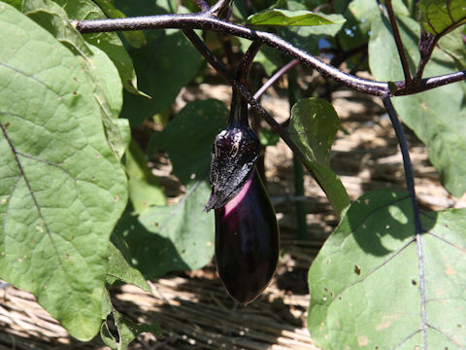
The eggplant seen at (242, 210), the green leaf seen at (318, 145): bigger?
Answer: The eggplant
Could you estimate how far the green leaf seen at (318, 145) is from the camera?
Answer: 687 mm
Measure the width of the eggplant seen at (242, 210) from the image.
Answer: 51 mm
How far back from the lens is the eggplant seen at (242, 210)?
Answer: 685 mm
Tell me which of the curved branch seen at (234, 30) and the purple plant stem seen at (275, 78) sits nearer to the lens.
Answer: The curved branch
I'm wondering how far the purple plant stem seen at (275, 78) is from the curved branch seen at (234, 30).
Answer: 237 mm
